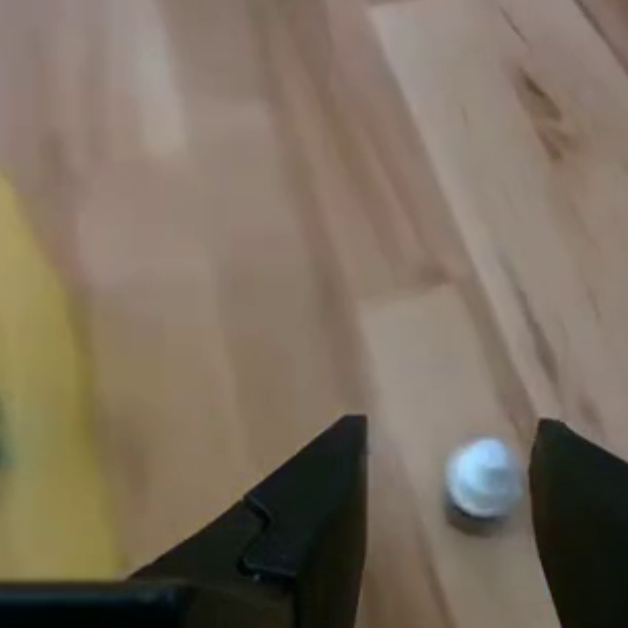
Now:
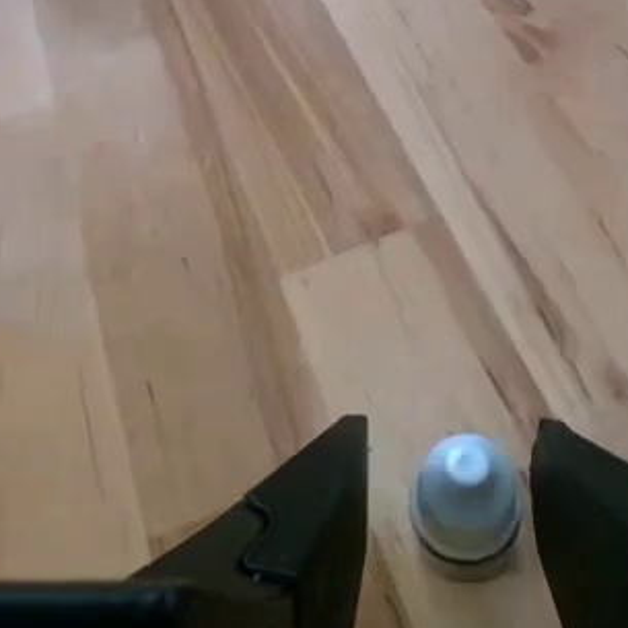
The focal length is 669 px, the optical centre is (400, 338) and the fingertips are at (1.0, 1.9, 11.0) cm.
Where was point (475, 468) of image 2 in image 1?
[496, 458]
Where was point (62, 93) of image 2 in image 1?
[193, 139]
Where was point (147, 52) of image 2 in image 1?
[261, 113]
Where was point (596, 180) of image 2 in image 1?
[592, 260]
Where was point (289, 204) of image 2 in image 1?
[367, 251]
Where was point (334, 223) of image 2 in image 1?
[399, 270]
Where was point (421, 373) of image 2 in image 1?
[455, 393]
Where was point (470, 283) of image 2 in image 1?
[495, 329]
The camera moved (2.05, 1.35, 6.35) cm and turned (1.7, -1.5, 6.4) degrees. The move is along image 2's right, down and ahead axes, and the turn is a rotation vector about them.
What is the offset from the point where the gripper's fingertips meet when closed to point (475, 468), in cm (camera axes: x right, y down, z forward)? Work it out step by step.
In image 1: (496, 458)
Lens distortion: small
Without the rotation = (496, 458) rotated by (-1.7, 1.5, -6.4) degrees = (529, 467)
Parallax in x = 529 - 475 = 54 px
Pixels from centre = 529 - 400 = 129 px
Depth = (focal length * move right - pixels from centre * move ahead) / parallax = (669 * 2.05 - 129 * 6.35) / 54 = (1371.45 - 819.15) / 54 = 552.3 / 54 = 10.2 cm
Right of the camera = (x - centre x) * depth / focal length = (475 - 400) * 10.2 / 669 = 1.1 cm
Down from the camera = (y - centre y) * depth / focal length = (468 - 338) * 10.2 / 669 = 2.0 cm
From the fingertips = (right, down, depth) - fingertips = (1.1, 2.0, 10.2) - (1.0, 1.9, 11.0) = (0.1, 0.1, -0.8) cm
Would the fingertips close on that exact spot? yes
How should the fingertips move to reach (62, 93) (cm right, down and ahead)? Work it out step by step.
In image 1: (193, 139)
Lens distortion: small
Without the rotation = (193, 139) rotated by (-1.7, 1.5, -6.4) degrees = (194, 185)
Parallax in x = 194 - 62 = 132 px
Pixels from centre = 194 - 400 = -206 px
Depth = (focal length * move right - pixels from centre * move ahead) / parallax = (669 * 2.05 - (-206) * 6.35) / 132 = (1371.45 - (-1308.1)) / 132 = 2679.55 / 132 = 20.3 cm
Right of the camera ~ -10.4 cm
Down from the camera ~ -7.5 cm
From the fingertips = (right, down, depth) - fingertips = (-10.4, -7.5, 20.3) - (1.0, 1.9, 11.0) = (-11.4, -9.4, 9.3) cm
Would the fingertips close on that exact spot? no
